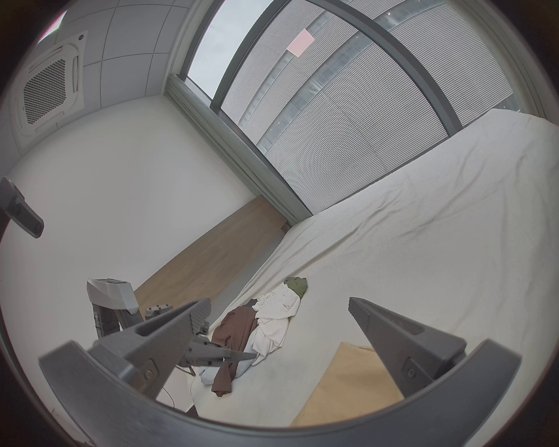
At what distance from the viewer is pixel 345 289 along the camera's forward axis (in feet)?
1.319

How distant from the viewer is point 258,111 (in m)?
1.202

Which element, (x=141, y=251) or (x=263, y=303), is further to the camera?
(x=141, y=251)

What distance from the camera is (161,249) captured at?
0.883m

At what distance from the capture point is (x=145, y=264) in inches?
30.69

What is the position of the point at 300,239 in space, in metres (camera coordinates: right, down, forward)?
(0.153, 0.103, 1.049)

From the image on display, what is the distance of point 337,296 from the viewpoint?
1.327 ft

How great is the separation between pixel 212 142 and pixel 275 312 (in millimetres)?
1687

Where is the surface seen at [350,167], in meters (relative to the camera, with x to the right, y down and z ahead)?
(0.568, -0.455, 1.086)

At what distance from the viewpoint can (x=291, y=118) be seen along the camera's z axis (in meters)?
1.106

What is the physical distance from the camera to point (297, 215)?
1.454 meters

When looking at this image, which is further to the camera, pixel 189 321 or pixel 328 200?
pixel 328 200

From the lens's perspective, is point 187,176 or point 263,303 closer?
point 263,303

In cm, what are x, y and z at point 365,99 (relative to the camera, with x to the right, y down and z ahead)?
(60.2, -86.6, 77.0)

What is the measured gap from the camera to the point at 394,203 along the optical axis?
0.551 meters

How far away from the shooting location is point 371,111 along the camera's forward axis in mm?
797

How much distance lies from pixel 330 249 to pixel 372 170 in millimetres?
797

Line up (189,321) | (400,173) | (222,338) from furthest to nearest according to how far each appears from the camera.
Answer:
1. (400,173)
2. (222,338)
3. (189,321)

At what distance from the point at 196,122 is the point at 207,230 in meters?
1.227

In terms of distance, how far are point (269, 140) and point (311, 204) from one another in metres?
0.737

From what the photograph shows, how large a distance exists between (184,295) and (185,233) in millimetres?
454

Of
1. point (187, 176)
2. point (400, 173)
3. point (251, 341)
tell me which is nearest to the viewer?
point (251, 341)

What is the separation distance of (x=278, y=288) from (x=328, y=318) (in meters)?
0.325
